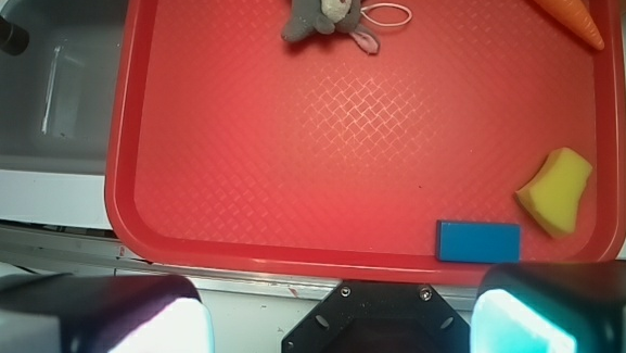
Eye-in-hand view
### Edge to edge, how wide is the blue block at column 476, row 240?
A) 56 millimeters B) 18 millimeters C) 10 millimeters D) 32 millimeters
D

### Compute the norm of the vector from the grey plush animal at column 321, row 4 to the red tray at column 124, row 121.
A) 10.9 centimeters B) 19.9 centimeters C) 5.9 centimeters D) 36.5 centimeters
B

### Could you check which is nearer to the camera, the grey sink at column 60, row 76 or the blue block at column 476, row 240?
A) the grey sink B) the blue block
B

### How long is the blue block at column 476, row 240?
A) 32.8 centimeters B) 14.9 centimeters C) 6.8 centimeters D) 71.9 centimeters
C

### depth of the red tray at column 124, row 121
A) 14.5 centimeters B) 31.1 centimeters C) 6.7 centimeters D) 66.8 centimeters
B

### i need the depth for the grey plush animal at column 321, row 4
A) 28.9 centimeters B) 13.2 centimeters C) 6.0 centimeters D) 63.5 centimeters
A

